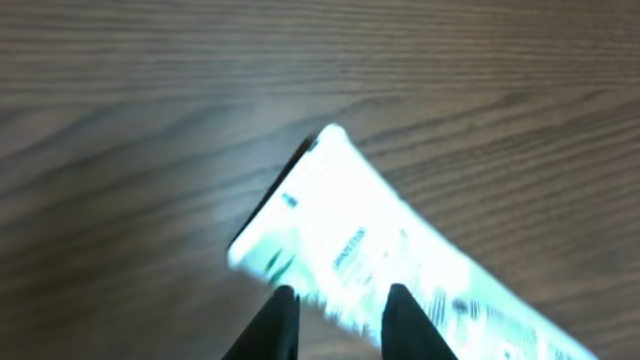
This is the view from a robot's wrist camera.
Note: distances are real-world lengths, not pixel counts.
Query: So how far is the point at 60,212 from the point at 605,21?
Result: ~35.9 cm
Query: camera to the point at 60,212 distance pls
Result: Around 16.8 cm.
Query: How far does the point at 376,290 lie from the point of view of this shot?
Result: Somewhere near 19.0 cm.
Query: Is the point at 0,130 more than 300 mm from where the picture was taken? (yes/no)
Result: no
